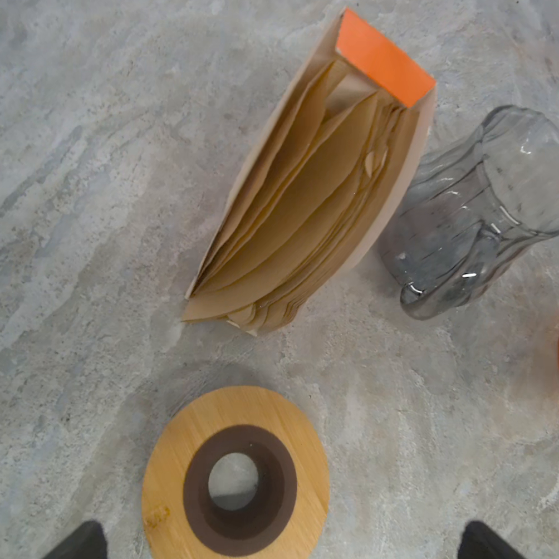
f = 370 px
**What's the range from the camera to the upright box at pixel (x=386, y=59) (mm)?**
~170 mm.

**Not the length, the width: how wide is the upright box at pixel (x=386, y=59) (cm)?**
~7.0 cm.

